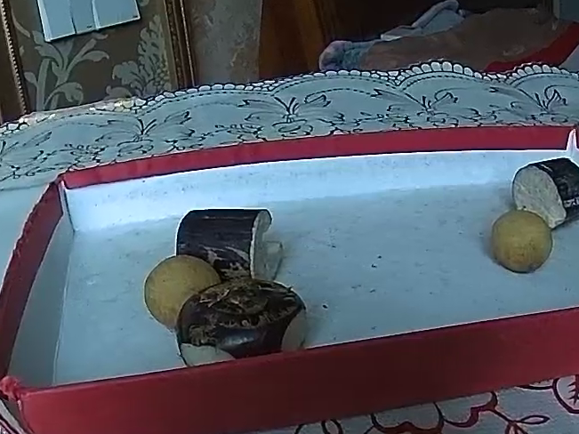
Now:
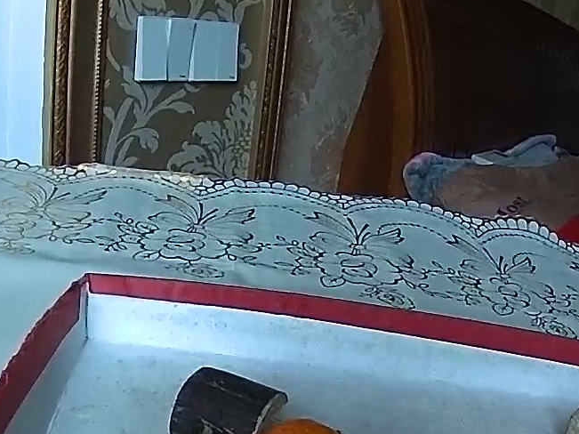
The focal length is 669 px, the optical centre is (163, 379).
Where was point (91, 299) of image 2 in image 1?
[69, 195]
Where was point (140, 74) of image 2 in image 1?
[49, 34]
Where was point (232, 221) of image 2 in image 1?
[172, 123]
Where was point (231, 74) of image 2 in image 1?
[134, 13]
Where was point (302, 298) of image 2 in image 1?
[252, 145]
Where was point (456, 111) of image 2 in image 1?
out of view
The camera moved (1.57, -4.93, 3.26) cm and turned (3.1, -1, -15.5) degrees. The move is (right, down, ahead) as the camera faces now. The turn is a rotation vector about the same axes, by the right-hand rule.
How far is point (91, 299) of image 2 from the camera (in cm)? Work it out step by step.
Same point in image 1: (69, 195)
Lens distortion: too large to triangulate
Depth ≈ 31.2 cm
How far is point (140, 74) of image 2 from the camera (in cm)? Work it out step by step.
Same point in image 1: (49, 34)
Lens distortion: too large to triangulate
Depth ≈ 80.6 cm
